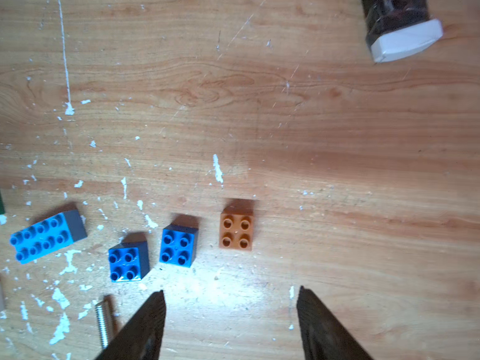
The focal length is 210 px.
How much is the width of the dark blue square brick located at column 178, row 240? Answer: Around 3.2 cm.
